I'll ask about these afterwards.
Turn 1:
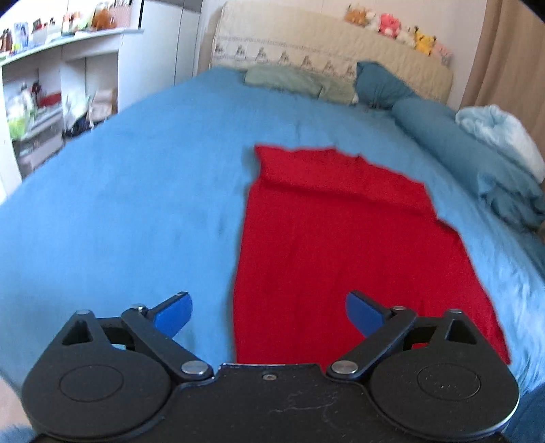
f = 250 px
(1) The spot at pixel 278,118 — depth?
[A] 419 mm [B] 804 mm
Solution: B
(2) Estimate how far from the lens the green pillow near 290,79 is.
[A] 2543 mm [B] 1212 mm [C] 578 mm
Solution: B
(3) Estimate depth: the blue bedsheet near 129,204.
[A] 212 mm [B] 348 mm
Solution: B
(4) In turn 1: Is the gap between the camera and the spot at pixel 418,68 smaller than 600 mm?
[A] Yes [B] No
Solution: B
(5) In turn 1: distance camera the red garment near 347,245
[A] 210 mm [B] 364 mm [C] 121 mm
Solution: B
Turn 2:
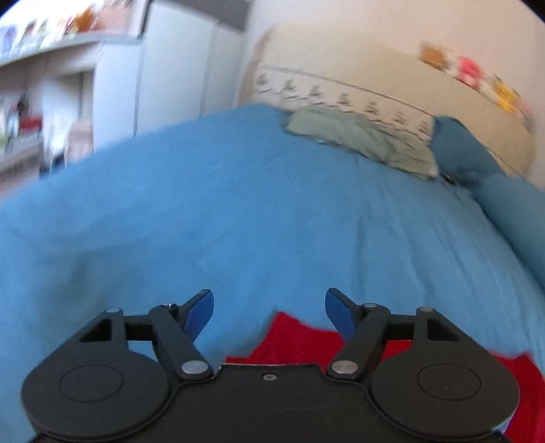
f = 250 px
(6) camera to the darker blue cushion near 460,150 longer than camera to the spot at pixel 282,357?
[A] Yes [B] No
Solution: A
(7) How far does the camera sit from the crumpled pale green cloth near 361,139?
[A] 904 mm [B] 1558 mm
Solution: A
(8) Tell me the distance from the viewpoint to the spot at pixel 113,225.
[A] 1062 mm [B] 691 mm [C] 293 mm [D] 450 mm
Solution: C
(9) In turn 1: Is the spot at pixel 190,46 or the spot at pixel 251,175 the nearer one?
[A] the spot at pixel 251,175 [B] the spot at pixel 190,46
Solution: A
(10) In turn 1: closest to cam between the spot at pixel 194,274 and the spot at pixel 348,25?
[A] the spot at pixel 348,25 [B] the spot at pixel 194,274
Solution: B
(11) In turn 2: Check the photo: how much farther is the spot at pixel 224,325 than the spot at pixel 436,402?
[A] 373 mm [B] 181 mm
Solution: B
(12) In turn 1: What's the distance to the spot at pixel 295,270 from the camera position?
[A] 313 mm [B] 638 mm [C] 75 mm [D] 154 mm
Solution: A
